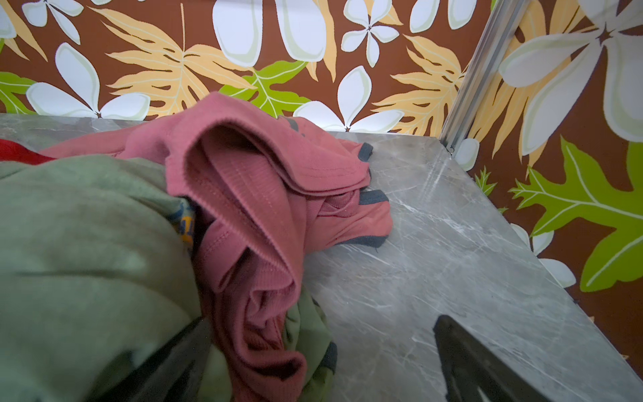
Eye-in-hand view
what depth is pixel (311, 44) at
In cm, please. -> 39.2
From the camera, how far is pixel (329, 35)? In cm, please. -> 38.5
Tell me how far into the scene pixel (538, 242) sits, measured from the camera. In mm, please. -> 318
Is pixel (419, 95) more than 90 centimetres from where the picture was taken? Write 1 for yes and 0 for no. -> 0
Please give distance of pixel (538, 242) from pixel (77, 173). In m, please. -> 0.473
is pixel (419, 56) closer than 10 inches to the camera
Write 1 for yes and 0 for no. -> 0
